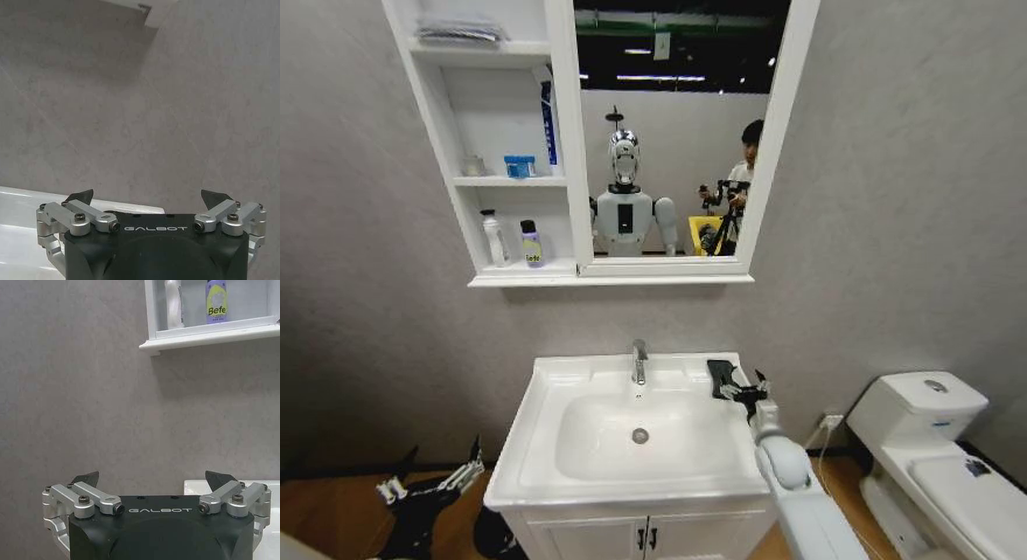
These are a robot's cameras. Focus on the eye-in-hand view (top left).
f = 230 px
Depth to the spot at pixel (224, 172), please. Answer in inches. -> Approximately 19.8 in
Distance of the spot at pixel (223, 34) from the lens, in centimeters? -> Approximately 45.0 cm
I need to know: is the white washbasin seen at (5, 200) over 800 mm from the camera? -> No
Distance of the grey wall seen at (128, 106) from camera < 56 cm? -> Yes
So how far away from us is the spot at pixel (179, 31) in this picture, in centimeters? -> Approximately 43.8 cm
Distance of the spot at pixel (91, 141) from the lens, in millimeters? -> Approximately 453 mm
